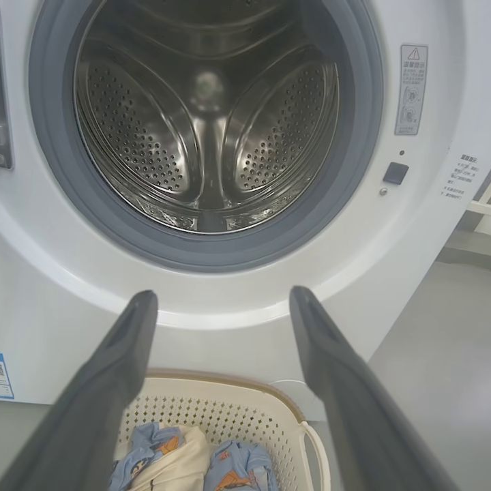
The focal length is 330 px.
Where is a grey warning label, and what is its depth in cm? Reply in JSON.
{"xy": [412, 62], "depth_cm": 31.0}
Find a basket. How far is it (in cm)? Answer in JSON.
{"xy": [236, 410], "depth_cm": 51.6}
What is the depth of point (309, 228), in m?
0.399
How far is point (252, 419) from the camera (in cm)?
52.1
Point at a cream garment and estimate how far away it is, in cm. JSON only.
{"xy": [176, 472], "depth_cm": 42.0}
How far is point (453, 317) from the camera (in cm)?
105.5
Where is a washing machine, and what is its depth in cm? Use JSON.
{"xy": [61, 169], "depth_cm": 33.9}
